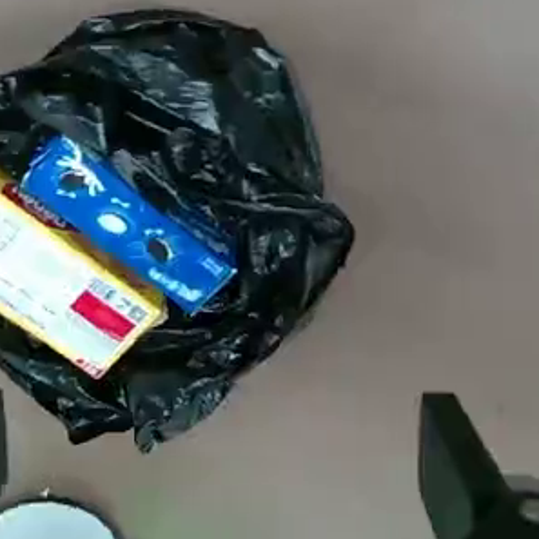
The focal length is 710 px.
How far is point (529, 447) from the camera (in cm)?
73.6
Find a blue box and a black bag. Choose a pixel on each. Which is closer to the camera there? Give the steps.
Blue box: pixel (171, 254), depth: about 56.3 cm
Black bag: pixel (184, 97), depth: about 48.2 cm
Compare the depths: 48.2 < 56.3
Closer to the camera: black bag
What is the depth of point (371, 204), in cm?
62.5
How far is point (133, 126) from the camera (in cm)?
48.6
